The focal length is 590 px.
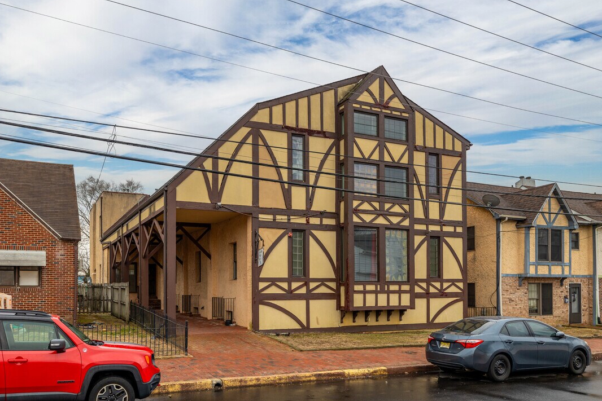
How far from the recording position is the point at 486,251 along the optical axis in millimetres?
26480

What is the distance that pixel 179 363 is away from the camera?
1430 cm

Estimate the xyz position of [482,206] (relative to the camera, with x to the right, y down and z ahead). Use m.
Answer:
(6.87, 0.21, 22.16)

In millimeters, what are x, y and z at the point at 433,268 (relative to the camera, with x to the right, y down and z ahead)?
(5384, 2754, 23806)

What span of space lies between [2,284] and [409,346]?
12792 millimetres

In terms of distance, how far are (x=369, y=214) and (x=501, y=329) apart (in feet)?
27.5

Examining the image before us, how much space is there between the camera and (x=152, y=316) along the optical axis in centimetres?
1795

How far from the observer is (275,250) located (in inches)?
809

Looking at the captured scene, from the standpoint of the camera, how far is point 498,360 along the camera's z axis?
13.7m

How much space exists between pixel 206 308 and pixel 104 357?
52.5 feet

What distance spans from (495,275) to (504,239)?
5.42 ft

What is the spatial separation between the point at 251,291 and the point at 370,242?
4862 millimetres

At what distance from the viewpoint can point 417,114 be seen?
23.7 meters

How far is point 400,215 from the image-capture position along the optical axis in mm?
22426

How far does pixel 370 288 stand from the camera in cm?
2132

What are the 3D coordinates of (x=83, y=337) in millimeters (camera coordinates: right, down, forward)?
(-3550, 2243, 9570)

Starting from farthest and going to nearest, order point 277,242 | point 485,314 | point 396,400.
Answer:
point 485,314 → point 277,242 → point 396,400

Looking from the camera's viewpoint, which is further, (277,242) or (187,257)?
(187,257)

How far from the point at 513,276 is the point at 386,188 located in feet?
26.7

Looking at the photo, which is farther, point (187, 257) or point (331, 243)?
point (187, 257)

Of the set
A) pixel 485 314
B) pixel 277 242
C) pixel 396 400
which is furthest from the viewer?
pixel 485 314

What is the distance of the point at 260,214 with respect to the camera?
20390 millimetres

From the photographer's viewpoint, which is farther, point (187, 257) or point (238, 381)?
point (187, 257)
